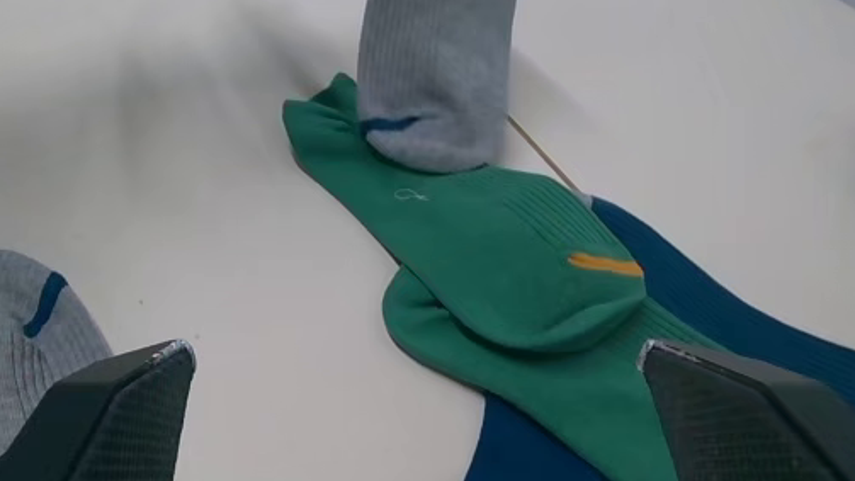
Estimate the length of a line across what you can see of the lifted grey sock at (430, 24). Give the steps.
Real size ≈ 7.6 cm
Edges: (365, 16), (510, 35)
Apparent size = √((510 − 365)² + (35 − 16)²) = 146 px
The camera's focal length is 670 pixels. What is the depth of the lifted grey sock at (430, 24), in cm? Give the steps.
Depth = focal length × real size / apparent size = 670 × 7.6 / 146 = 34.9 cm
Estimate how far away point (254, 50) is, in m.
0.41
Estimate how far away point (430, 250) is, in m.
0.30
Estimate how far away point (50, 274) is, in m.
0.26
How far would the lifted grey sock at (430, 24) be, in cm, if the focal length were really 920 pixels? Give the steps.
Depth = focal length × real size / apparent size = 920 × 7.6 / 146 = 47.9 cm
